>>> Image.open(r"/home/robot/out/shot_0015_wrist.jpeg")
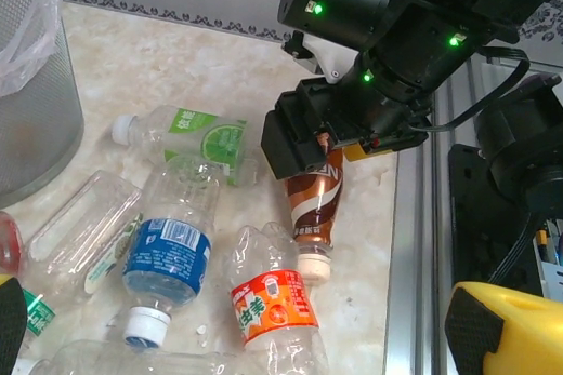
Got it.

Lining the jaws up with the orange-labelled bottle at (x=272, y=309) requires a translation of 2.7 cm to the right and 16.5 cm down.
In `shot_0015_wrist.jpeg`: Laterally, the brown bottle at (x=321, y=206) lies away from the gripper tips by 7.6 cm to the right.
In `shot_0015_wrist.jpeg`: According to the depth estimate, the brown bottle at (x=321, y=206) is 37.5 cm from the camera.
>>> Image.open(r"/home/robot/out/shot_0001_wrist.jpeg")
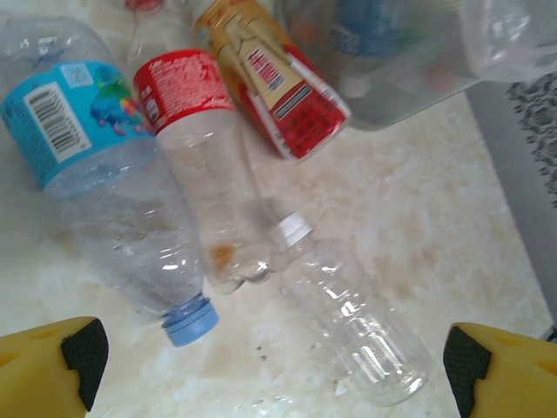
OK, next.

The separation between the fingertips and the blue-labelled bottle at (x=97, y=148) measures 13.7 cm.
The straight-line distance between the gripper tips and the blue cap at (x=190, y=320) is 11.9 cm.
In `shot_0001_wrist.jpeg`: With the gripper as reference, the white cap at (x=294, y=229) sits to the right.
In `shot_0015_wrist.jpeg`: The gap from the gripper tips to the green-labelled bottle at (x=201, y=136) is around 32.6 cm.
